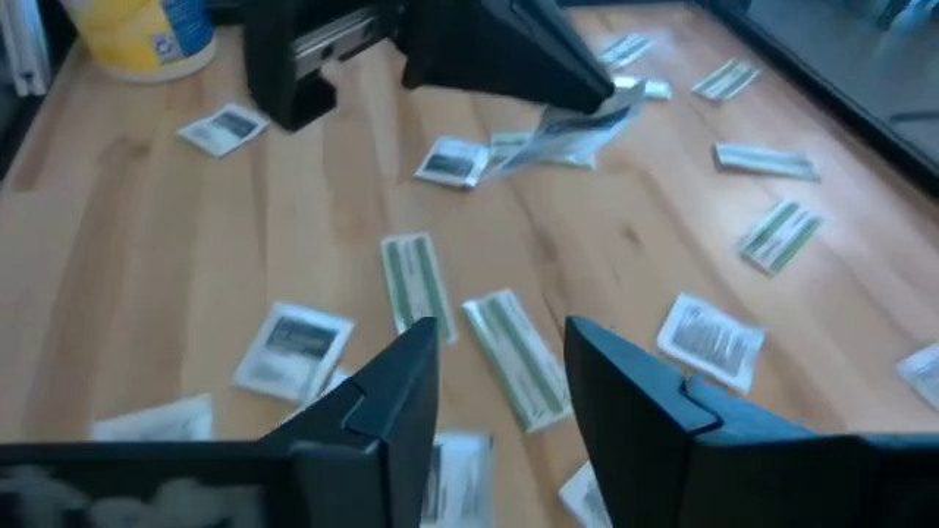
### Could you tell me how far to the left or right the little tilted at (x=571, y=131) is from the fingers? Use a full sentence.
Compared with the fingertips, the little tilted at (x=571, y=131) sits off to the side by 31 mm right.

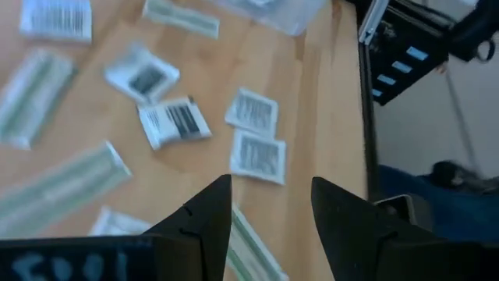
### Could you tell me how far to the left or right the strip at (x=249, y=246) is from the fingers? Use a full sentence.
Compared with the fingertips, the strip at (x=249, y=246) sits off to the side by 12 mm left.

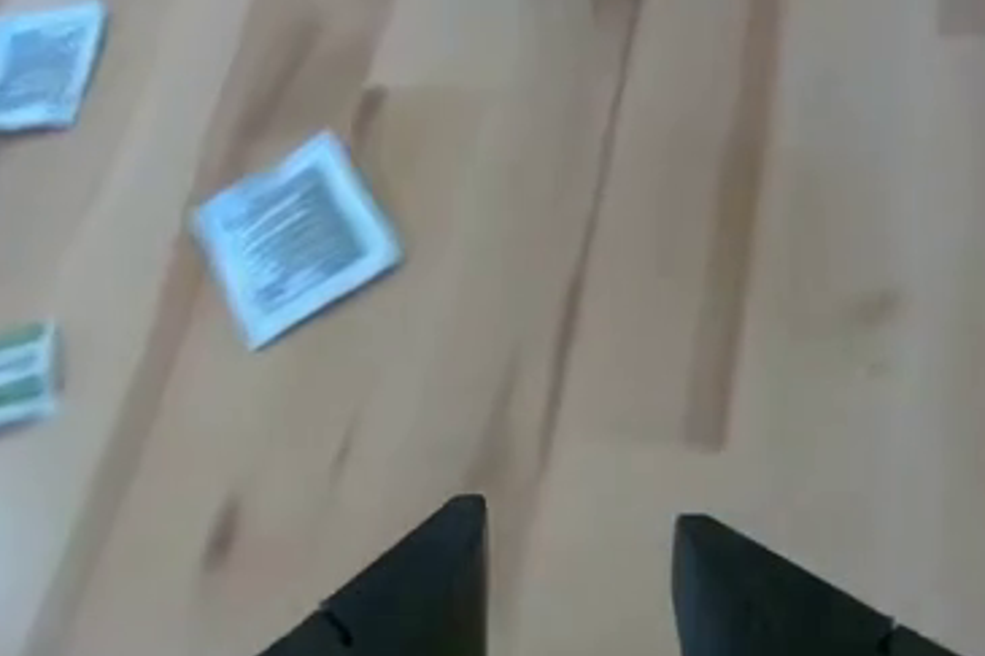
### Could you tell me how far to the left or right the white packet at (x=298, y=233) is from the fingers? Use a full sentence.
Compared with the fingertips, the white packet at (x=298, y=233) sits off to the side by 71 mm left.

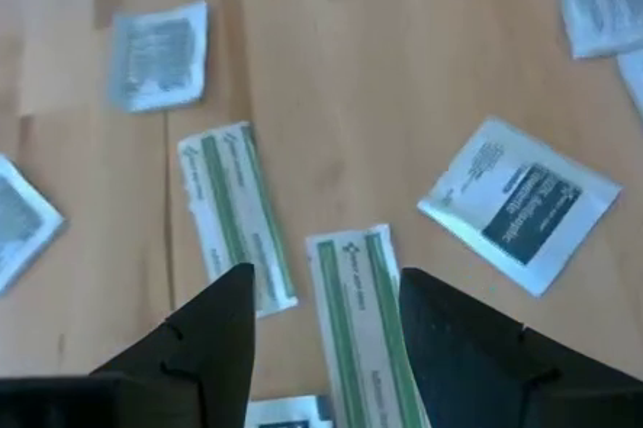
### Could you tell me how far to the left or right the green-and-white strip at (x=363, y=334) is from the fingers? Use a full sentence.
Compared with the fingertips, the green-and-white strip at (x=363, y=334) sits off to the side by 18 mm right.

